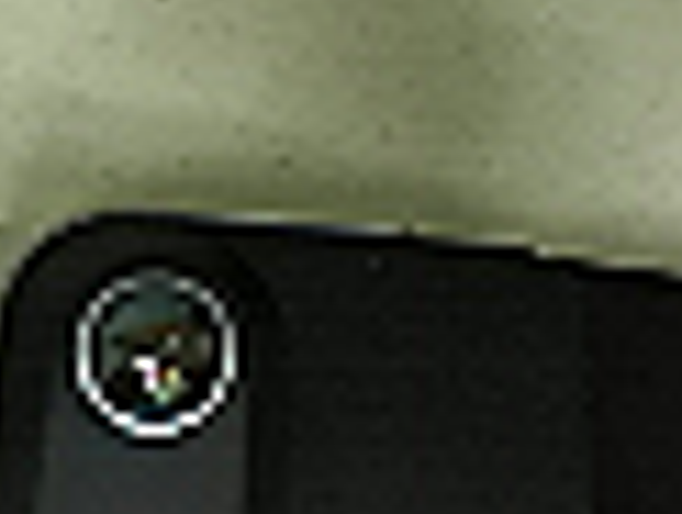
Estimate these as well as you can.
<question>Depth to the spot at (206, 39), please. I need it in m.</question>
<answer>0.678 m from the camera.</answer>
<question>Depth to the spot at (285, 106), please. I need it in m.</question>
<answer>0.689 m from the camera.</answer>
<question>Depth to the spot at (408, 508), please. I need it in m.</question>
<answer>0.362 m from the camera.</answer>
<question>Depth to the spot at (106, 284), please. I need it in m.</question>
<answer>0.338 m from the camera.</answer>
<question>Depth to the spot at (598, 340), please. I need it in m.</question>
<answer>0.454 m from the camera.</answer>
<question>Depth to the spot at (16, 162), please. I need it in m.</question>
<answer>0.624 m from the camera.</answer>
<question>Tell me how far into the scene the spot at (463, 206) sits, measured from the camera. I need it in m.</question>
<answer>Close to 0.723 m.</answer>
